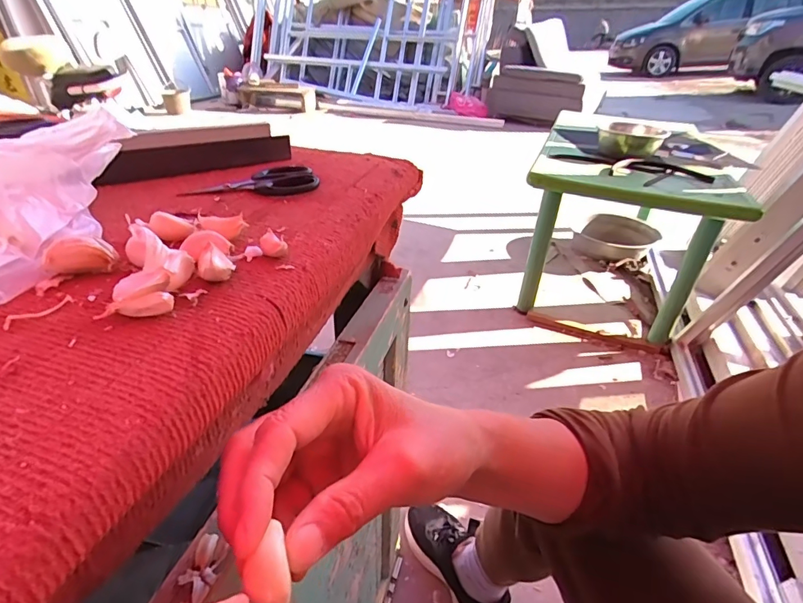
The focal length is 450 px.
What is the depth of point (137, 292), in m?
0.21
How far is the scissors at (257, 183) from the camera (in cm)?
39.6
